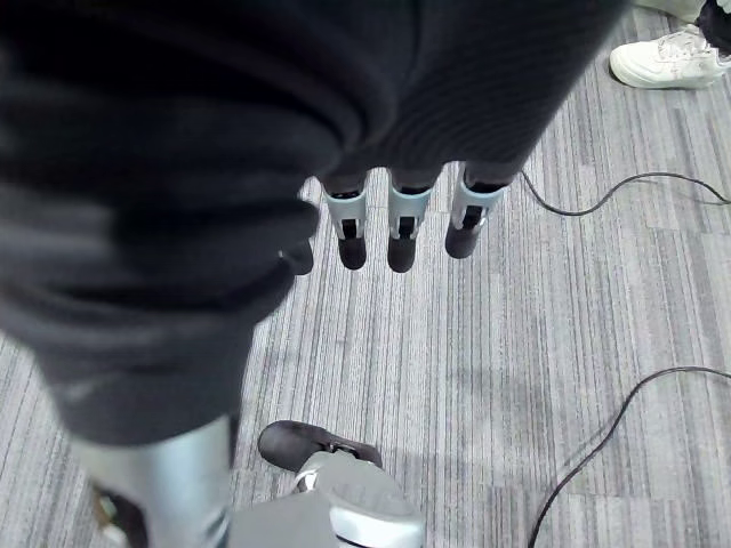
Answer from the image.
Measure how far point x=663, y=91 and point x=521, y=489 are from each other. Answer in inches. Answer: approximately 37.7in
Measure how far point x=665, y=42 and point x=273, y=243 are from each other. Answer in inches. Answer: approximately 47.6in
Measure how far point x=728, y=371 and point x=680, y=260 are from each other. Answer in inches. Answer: approximately 8.5in
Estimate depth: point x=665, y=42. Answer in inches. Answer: approximately 32.4in
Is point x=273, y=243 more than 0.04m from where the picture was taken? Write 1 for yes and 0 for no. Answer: 1
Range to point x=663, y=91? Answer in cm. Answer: approximately 85.2cm
